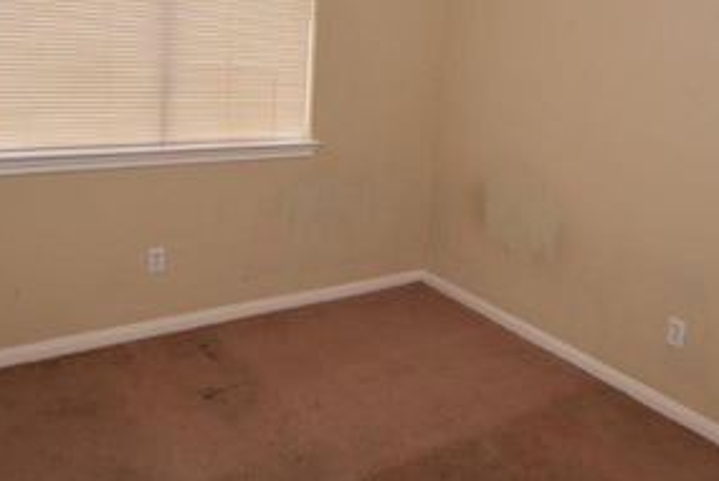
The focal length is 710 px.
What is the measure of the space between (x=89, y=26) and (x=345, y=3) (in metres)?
1.22

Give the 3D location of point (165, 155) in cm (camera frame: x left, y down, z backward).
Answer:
(86, -40, -325)

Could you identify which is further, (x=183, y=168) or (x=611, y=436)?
(x=183, y=168)

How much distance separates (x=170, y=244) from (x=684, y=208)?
2296 mm

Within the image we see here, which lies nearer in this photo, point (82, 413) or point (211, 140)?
point (82, 413)

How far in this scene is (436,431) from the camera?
284 cm

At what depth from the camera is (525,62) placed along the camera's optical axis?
11.2 feet

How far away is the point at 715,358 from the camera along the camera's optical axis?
2774 millimetres

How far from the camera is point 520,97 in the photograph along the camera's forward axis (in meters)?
3.48

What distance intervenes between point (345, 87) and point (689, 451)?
2.30 m

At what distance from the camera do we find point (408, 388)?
3.14 meters

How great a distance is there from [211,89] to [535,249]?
69.7 inches

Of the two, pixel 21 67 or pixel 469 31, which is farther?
pixel 469 31

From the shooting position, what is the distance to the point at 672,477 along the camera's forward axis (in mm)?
2602

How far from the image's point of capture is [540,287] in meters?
3.55

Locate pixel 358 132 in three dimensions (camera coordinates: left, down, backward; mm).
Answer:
(-3, -596, -3800)

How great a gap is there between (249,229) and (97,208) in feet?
2.40

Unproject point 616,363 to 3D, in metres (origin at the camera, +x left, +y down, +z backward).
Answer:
(-1.17, 0.54, -3.20)

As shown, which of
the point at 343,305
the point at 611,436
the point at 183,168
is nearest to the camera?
the point at 611,436

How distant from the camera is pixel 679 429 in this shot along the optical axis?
2897 mm

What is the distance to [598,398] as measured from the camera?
311 centimetres

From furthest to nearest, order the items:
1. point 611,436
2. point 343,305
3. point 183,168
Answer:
1. point 343,305
2. point 183,168
3. point 611,436

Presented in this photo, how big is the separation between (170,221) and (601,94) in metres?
2.07
